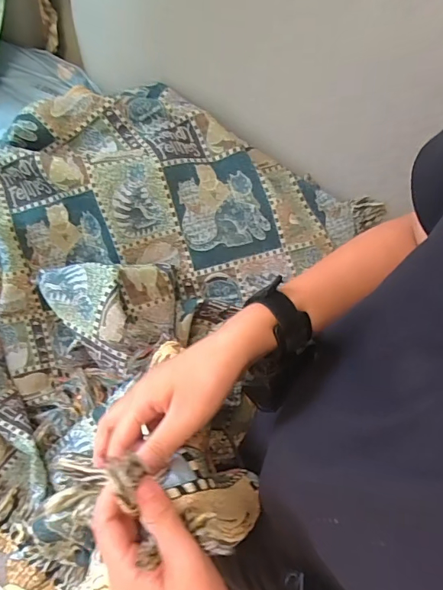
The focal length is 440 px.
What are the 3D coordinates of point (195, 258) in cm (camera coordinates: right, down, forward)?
(-5.0, -6.2, 77.5)

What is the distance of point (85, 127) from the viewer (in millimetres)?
801

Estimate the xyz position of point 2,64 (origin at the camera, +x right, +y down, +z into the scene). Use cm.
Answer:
(-49.8, -51.8, 97.3)

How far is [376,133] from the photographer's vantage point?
715 mm

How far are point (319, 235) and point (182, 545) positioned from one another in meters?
0.660

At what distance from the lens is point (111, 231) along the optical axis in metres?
0.752

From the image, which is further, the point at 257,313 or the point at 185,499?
the point at 257,313

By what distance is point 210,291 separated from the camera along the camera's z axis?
0.793m

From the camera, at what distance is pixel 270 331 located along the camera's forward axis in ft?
1.123

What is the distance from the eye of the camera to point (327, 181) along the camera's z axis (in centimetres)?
86.3

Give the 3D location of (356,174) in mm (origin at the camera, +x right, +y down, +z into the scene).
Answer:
(235, -214, 815)

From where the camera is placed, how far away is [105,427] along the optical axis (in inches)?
13.36

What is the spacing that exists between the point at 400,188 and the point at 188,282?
0.400 metres

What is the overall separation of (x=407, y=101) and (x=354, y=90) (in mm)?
75

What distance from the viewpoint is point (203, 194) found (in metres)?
0.771

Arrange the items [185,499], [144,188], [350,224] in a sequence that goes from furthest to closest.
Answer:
[350,224] → [144,188] → [185,499]

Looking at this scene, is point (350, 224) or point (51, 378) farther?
point (350, 224)

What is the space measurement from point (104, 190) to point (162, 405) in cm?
51.0

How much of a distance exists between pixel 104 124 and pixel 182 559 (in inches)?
29.27

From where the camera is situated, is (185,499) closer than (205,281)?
Yes

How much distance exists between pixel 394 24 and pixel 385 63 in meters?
0.045

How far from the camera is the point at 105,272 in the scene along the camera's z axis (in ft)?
2.299

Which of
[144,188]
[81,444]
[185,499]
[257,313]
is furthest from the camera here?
[144,188]
